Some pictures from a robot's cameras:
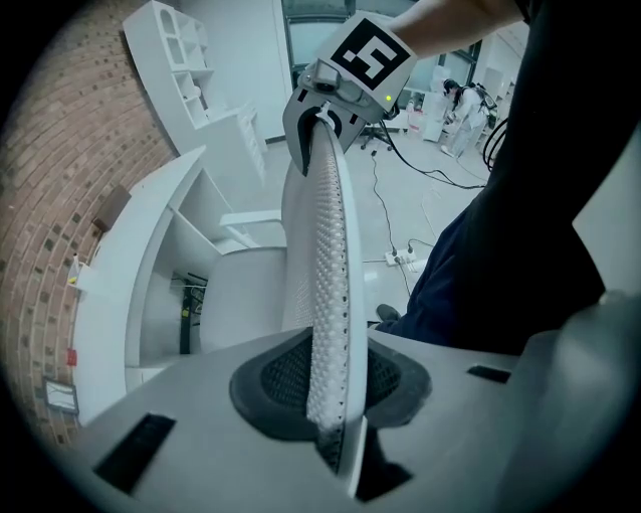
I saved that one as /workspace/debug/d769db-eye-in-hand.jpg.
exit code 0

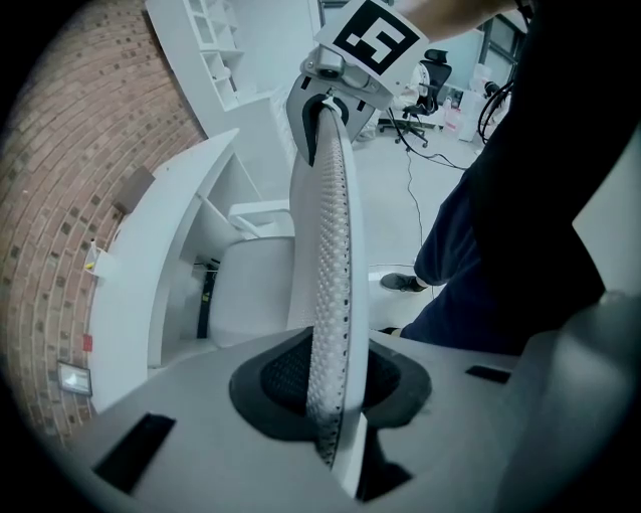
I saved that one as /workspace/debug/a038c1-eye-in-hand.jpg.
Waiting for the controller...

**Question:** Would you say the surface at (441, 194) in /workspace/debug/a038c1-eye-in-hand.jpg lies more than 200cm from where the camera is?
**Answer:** no

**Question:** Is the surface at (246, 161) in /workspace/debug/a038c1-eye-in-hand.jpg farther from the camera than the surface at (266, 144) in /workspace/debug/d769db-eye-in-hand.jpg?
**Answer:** no

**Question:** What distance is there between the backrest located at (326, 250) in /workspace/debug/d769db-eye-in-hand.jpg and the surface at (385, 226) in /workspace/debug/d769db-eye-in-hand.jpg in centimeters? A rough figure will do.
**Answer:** 114cm

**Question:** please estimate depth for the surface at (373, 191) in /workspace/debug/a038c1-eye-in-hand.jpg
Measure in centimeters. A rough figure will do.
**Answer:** 118cm

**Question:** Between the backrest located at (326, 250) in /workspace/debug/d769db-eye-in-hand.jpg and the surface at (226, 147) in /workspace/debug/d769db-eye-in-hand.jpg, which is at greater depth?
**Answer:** the surface at (226, 147) in /workspace/debug/d769db-eye-in-hand.jpg

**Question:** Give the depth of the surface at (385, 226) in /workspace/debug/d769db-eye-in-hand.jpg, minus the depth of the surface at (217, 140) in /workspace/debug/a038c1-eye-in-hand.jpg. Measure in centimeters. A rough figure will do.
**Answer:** 62cm

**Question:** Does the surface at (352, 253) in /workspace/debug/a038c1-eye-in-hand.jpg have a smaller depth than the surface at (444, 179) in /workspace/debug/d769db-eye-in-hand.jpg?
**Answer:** yes

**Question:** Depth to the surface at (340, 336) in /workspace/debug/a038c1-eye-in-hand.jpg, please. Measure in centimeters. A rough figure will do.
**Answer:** 7cm

